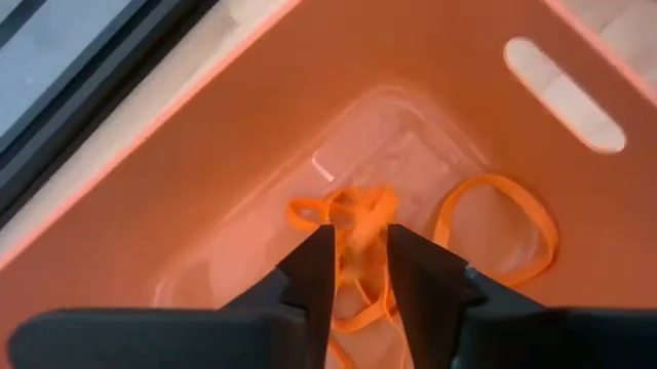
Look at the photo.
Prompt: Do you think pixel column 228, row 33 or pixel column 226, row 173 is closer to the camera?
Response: Pixel column 226, row 173

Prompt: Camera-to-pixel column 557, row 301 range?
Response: Approximately 13.2 cm

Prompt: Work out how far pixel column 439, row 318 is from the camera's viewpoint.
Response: Approximately 6.9 cm

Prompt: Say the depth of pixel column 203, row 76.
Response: Approximately 9.6 cm

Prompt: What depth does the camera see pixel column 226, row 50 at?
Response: Approximately 17.8 cm

